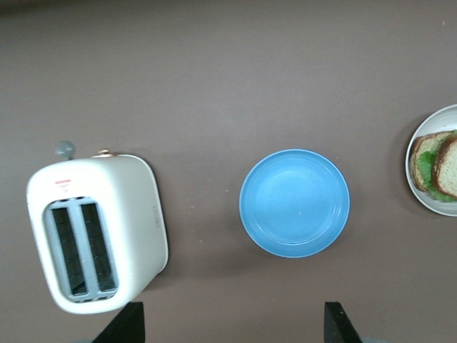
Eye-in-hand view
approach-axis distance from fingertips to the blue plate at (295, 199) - 41 centimeters
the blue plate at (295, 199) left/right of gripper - right
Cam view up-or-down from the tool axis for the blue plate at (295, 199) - up
